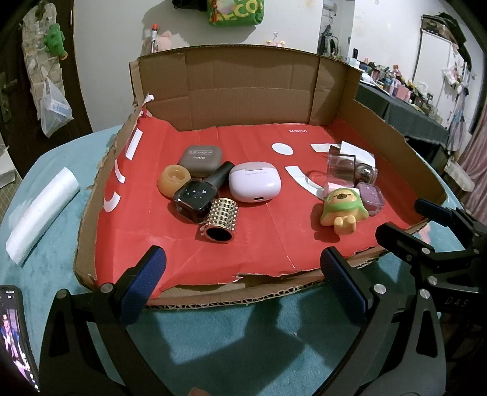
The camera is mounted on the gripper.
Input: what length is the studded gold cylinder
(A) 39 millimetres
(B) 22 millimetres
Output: A
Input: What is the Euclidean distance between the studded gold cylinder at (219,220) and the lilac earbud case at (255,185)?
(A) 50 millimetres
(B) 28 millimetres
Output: A
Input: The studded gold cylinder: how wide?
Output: 24 millimetres
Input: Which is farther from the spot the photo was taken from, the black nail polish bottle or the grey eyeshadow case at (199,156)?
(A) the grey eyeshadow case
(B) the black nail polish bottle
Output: A
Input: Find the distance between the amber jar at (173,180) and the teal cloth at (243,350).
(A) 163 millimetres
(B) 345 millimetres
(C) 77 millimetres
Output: A
